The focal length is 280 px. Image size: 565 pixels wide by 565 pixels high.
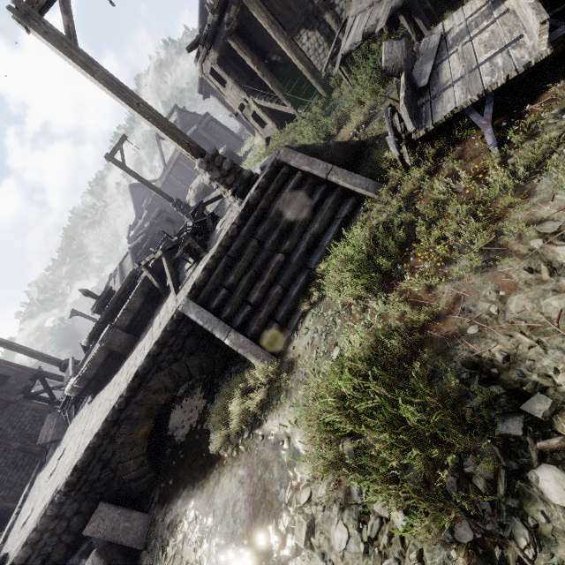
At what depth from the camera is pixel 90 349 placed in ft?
37.8

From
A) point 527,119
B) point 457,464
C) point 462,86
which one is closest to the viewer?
point 457,464

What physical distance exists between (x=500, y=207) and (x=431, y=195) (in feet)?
3.08

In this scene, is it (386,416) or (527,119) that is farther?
(527,119)

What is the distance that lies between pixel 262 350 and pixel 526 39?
5464mm

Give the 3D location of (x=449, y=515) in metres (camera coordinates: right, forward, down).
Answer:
(1.25, 2.12, 1.74)

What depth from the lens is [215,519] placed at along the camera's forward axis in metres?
4.02

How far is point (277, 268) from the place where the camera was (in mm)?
5398

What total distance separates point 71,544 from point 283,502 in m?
5.25

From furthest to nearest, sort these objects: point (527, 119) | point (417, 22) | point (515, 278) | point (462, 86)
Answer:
point (417, 22) > point (462, 86) > point (527, 119) > point (515, 278)

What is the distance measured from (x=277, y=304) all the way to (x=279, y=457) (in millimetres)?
2465

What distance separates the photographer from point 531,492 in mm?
1868

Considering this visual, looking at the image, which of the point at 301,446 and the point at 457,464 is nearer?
the point at 457,464

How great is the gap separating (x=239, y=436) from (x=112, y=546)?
318 centimetres

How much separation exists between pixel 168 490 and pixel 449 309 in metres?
5.97

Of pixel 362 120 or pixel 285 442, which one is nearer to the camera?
pixel 285 442

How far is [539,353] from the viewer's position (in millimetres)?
2207

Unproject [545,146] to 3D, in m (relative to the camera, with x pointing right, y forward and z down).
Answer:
(2.80, 3.02, -1.45)

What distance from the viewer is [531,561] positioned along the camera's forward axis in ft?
5.65

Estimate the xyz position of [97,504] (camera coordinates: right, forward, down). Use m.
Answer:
(-3.62, 5.53, 4.35)

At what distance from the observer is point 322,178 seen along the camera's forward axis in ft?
18.3

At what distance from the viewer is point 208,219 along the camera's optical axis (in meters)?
7.80

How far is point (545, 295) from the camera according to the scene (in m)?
2.38
